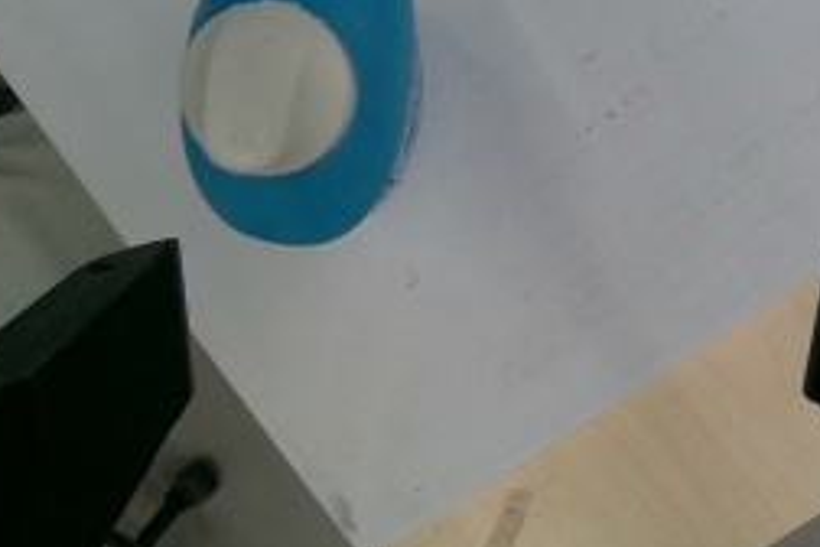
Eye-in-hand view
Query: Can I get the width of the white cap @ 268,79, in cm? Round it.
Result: 3 cm
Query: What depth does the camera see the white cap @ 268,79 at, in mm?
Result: 123 mm
